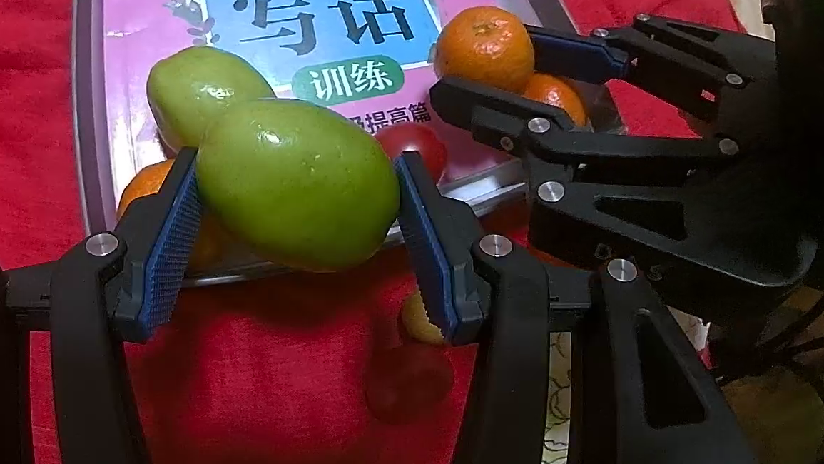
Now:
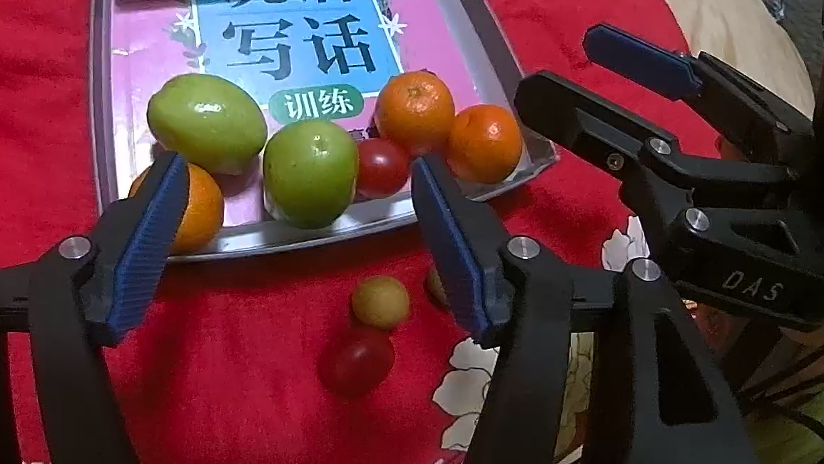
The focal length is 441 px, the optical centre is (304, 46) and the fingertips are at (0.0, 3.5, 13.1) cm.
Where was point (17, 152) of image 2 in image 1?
[2, 158]
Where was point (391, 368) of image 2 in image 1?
[450, 389]
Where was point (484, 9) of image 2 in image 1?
out of view
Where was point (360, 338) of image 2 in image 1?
[412, 357]
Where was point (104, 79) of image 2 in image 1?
[94, 66]
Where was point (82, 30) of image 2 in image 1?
[70, 12]
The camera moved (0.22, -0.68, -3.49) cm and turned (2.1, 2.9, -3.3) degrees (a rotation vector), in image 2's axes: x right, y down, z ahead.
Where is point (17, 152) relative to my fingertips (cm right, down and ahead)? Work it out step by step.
In image 1: (2, 158)
Lens distortion: too large to triangulate
Estimated depth ≈ 17.3 cm
Right of the camera ≈ -13.7 cm
Down from the camera ≈ 5.0 cm
Offset = (right, down, depth) - fingertips = (-13.7, 5.0, 17.3) - (0.0, 3.5, 13.1) = (-13.7, 1.5, 4.2) cm
Between the fingers? no
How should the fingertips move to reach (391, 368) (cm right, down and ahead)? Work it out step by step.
In image 1: (450, 389)
Lens distortion: too large to triangulate
Estimated depth ≈ 15.4 cm
Right of the camera ≈ 3.8 cm
Down from the camera ≈ 14.3 cm
Offset = (right, down, depth) - fingertips = (3.8, 14.3, 15.4) - (0.0, 3.5, 13.1) = (3.8, 10.8, 2.3) cm
Between the fingers? no
